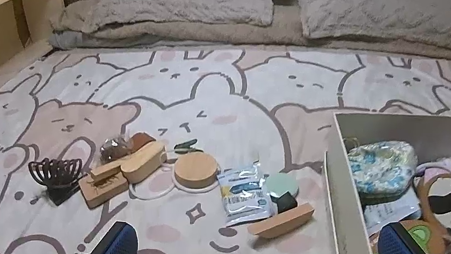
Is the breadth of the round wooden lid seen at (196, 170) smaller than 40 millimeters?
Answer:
Nope
